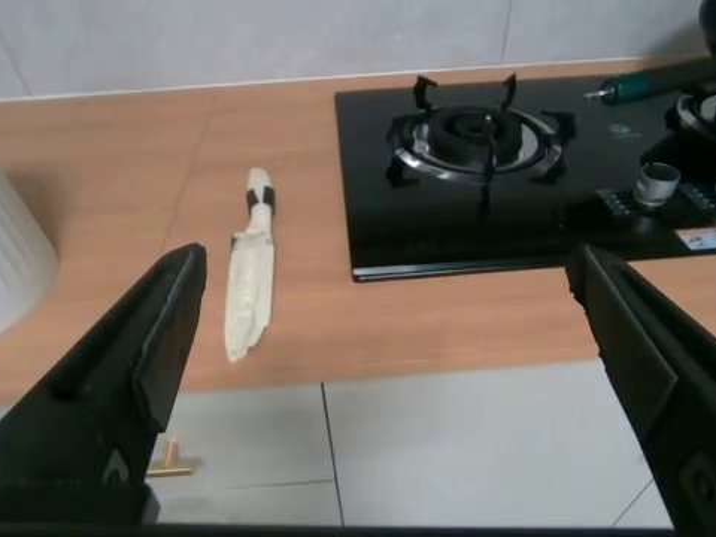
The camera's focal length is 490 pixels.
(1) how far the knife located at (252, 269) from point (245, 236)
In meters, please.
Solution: 0.042 m or so.
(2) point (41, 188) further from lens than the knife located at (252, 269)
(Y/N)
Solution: Y
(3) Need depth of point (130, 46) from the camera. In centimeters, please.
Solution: Roughly 74.0 cm.
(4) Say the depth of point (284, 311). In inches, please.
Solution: It's roughly 15.2 in from the lens.
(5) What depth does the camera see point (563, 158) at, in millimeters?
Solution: That's 527 mm.
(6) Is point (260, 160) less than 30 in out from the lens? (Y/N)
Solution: Y
